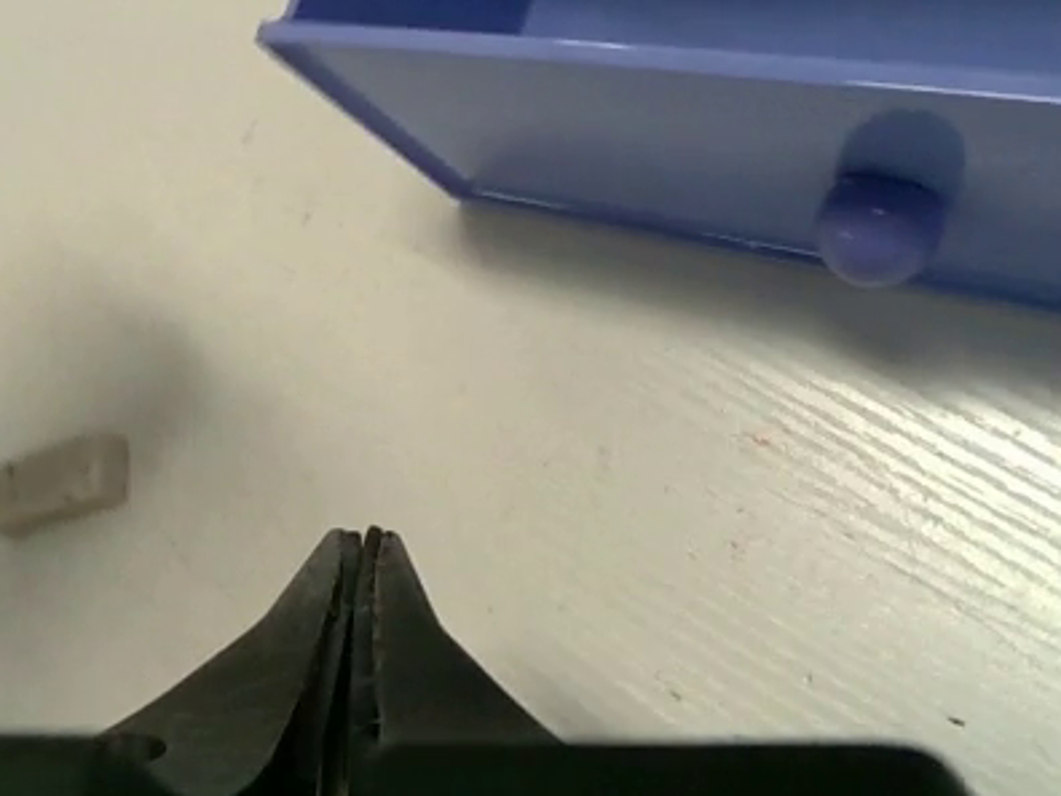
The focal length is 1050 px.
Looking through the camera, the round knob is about 16.1 centimetres away.
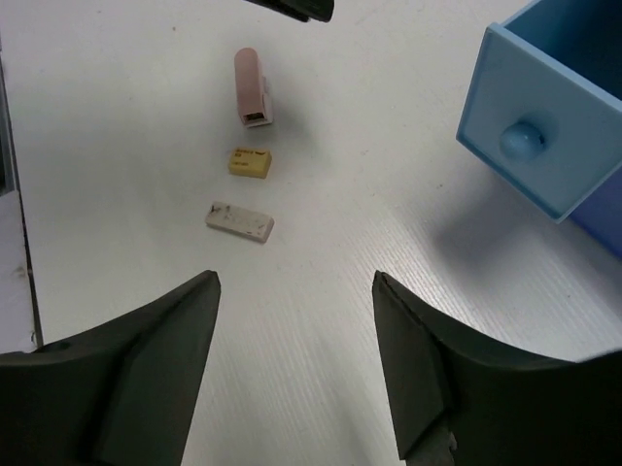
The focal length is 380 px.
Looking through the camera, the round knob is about 16.9 centimetres away.
